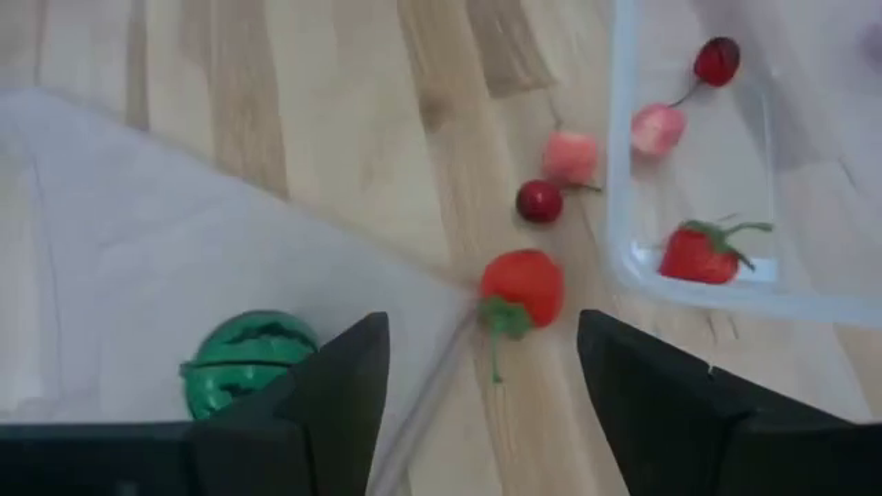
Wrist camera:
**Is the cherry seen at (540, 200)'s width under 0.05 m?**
yes

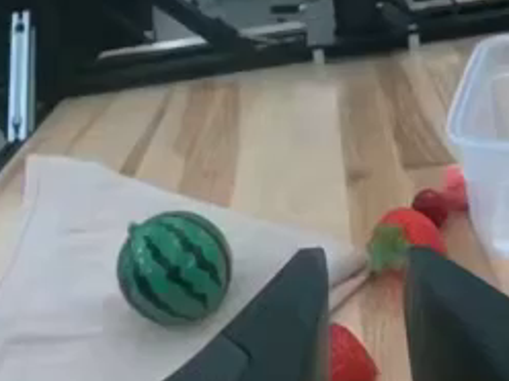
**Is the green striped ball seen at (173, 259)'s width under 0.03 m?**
no

